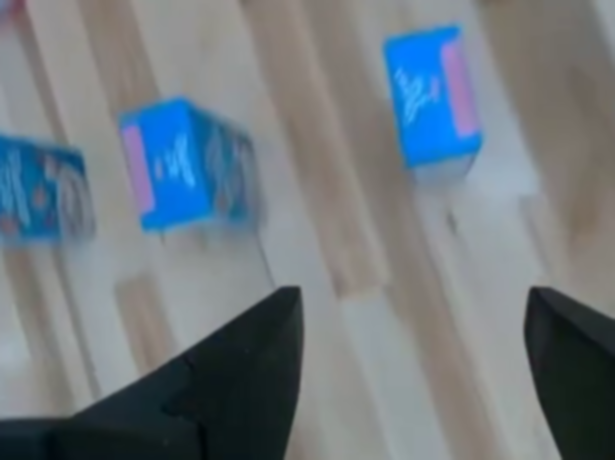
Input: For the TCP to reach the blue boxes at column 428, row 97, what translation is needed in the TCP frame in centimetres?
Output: Right by 2.3 centimetres, up by 1.1 centimetres, forward by 21.5 centimetres
